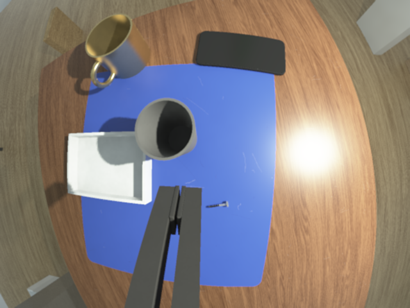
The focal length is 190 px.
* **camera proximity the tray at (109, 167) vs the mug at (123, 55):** The mug.
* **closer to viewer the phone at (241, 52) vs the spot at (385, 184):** The phone at (241, 52).
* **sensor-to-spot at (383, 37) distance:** 832 mm.
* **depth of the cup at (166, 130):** 285 mm.
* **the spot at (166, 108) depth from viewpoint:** 227 mm.
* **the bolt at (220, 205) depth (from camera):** 291 mm.
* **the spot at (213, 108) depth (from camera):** 304 mm.
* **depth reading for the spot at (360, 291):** 261 mm.
